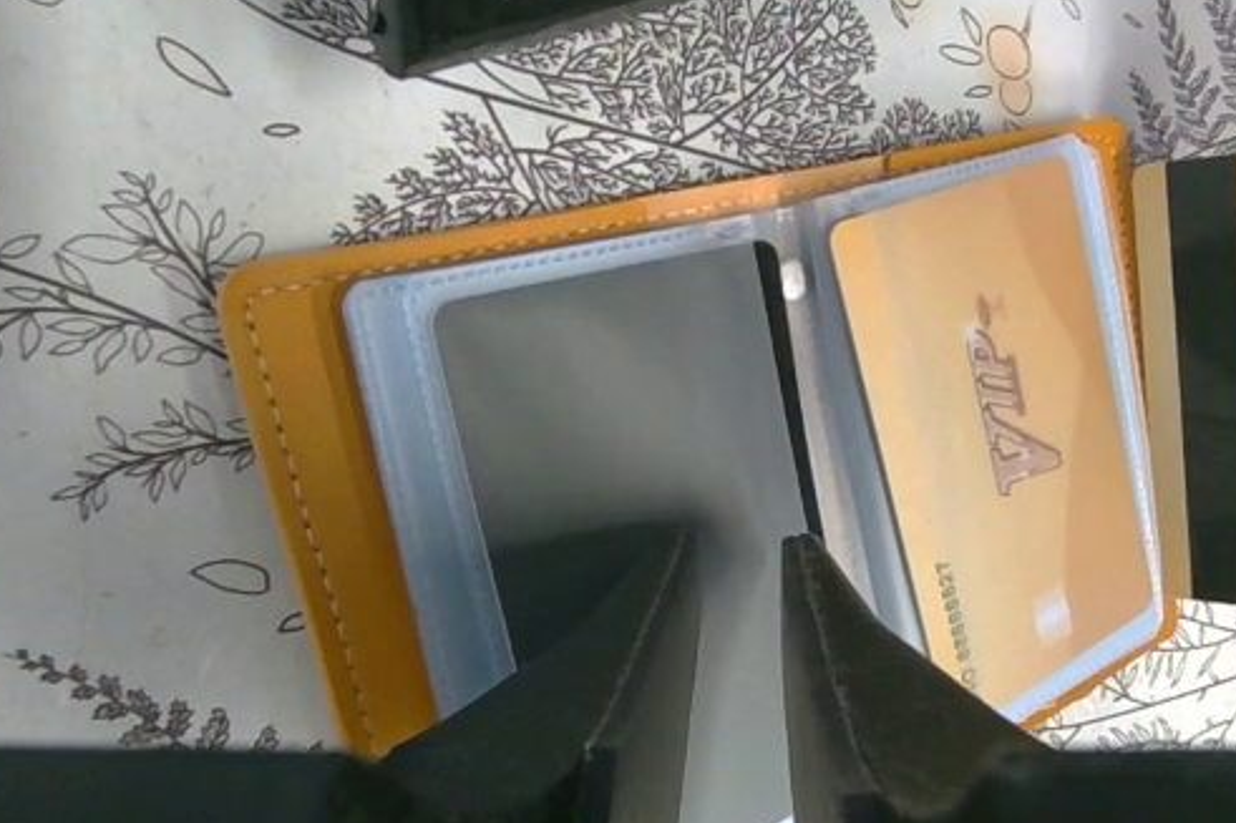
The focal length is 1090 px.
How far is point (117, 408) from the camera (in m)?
0.121
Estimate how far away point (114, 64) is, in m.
0.120
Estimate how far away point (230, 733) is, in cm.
12.7
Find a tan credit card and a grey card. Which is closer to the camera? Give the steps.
Tan credit card: at (967, 293), depth ≈ 17.5 cm
Grey card: at (612, 368), depth ≈ 14.6 cm
Comparison: 14.6 < 17.5
Closer: grey card
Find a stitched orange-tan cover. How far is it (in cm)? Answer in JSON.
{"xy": [285, 338], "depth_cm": 12.6}
